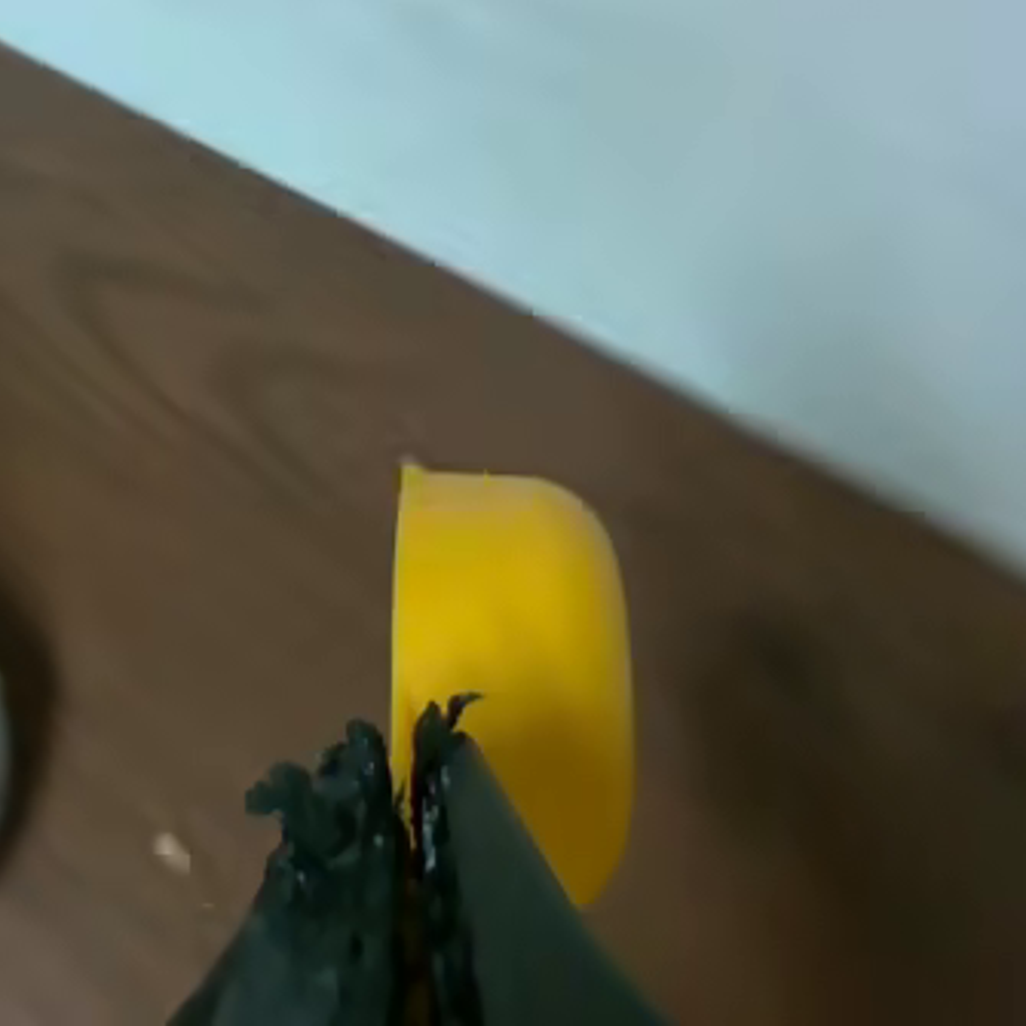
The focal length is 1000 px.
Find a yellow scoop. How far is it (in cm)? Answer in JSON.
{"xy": [503, 565], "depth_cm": 12.4}
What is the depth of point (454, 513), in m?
0.130
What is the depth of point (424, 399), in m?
0.430
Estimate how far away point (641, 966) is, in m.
0.313
